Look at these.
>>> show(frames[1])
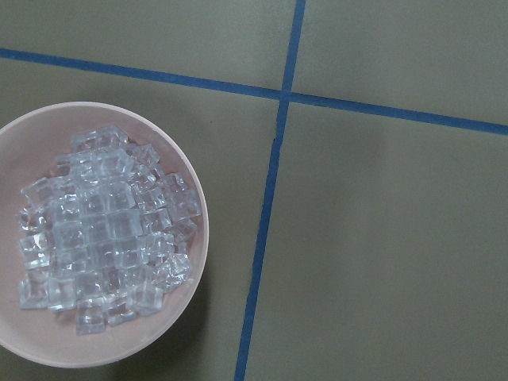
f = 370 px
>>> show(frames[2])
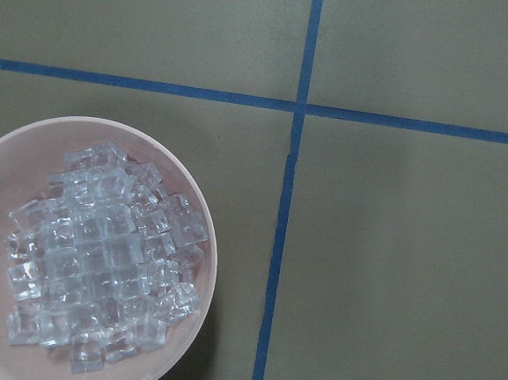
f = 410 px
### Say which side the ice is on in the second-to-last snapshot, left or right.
left

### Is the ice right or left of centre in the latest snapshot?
left

